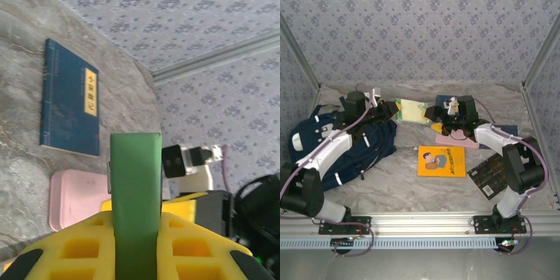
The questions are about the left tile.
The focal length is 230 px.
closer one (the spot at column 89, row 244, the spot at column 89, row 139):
The spot at column 89, row 244
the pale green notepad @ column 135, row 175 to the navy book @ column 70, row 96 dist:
35.4 centimetres
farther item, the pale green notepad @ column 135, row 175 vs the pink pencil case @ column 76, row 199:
The pink pencil case
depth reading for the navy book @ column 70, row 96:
39.5 centimetres
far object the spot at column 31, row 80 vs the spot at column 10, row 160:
The spot at column 31, row 80
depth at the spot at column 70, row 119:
38.5 centimetres
